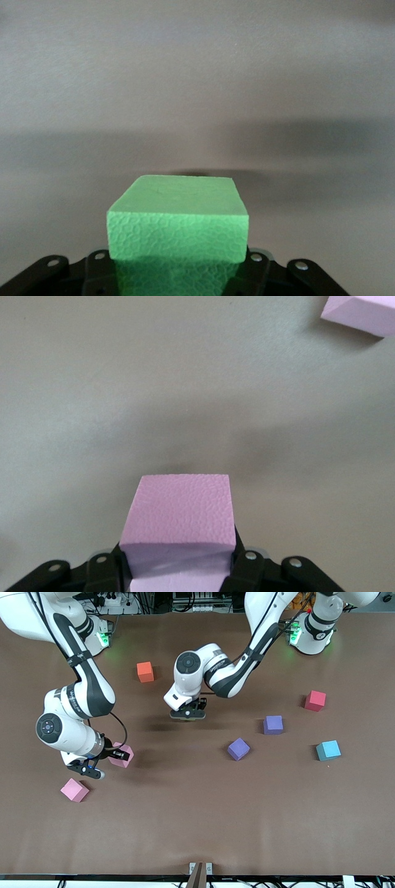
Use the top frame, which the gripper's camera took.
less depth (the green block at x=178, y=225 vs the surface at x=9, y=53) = green block at x=178, y=225
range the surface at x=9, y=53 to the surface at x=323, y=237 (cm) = 29
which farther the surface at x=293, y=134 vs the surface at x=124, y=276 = surface at x=293, y=134
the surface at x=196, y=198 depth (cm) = 12
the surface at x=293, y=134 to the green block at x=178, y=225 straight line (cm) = 13
